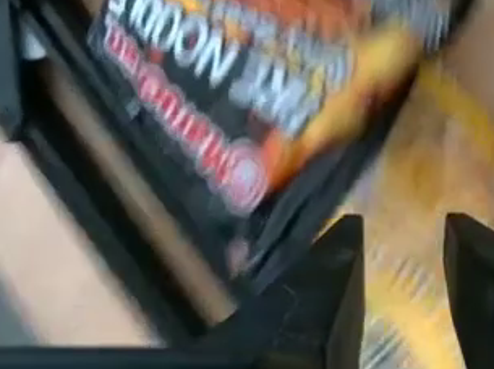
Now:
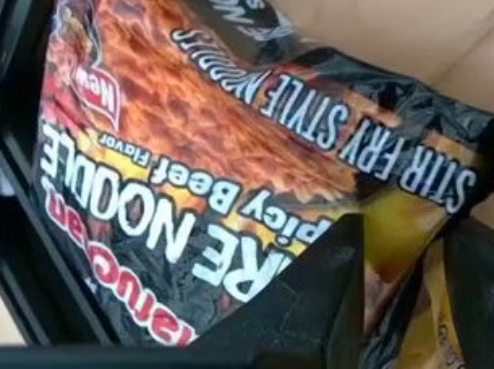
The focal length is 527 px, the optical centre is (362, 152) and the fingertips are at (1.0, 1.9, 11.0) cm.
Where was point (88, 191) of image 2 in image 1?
[152, 23]
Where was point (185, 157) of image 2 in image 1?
out of view
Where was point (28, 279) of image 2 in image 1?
[52, 135]
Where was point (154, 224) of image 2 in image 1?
[205, 50]
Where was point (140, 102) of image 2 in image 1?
out of view
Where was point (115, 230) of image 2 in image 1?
[170, 55]
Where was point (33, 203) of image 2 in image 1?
[68, 60]
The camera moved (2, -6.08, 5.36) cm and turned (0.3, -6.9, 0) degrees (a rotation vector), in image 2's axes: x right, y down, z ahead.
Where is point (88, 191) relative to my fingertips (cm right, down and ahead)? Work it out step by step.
In image 1: (152, 23)
Lens distortion: small
With the camera's turn undone = (152, 23) rotated by (-0.3, 6.9, 0) degrees = (223, 31)
Disparity in y = 31 − 191 = -160 px
Pixels from centre = 31 − 152 = -121 px
Depth = (focal length × move down − pixels from centre × move ahead) / disparity = (527 × (-6.08) − (-121) × 5.36) / (-160) = (-3204.16 − (-648.56)) / (-160) = -2555.6 / (-160) = 16.0 cm
Right of the camera = (x − centre x) × depth / focal length = (88 − 362) × 16.0 / 527 = -8.3 cm
Down from the camera = (y − centre y) × depth / focal length = (191 − 152) × 16.0 / 527 = 1.2 cm
From the fingertips = (right, down, depth) − fingertips = (-8.3, 1.2, 16.0) − (1.0, 1.9, 11.0) = (-9.3, -0.7, 5.0) cm
Between the fingers? no
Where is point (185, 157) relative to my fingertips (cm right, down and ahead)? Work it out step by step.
In image 1: out of view, so can't triangulate
Depth by eye ≈ 12.7 cm
Right of the camera = (x − centre x) × depth / focal length = (185 − 362) × 12.7 / 527 = -4.3 cm
Down from the camera = (y − centre y) × depth / focal length = (157 − 152) × 12.7 / 527 = 0.1 cm
From the fingertips = (right, down, depth) − fingertips = (-4.3, 0.1, 12.7) − (1.0, 1.9, 11.0) = (-5.3, -1.8, 1.7) cm
Between the fingers? no
